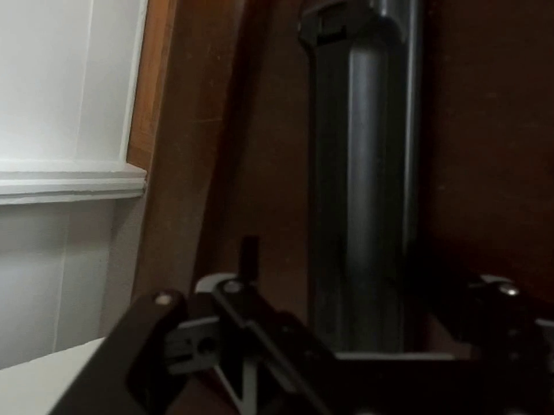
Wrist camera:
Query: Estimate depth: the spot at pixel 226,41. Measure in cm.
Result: 21.4 centimetres
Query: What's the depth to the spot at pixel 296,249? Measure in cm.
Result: 21.5 centimetres
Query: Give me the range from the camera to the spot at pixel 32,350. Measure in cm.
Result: 140.4 centimetres
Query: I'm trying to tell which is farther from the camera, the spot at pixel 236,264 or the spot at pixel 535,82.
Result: The spot at pixel 236,264
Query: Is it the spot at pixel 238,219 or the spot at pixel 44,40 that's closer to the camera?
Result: The spot at pixel 238,219
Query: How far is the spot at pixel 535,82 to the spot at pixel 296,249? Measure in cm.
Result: 12.1 centimetres
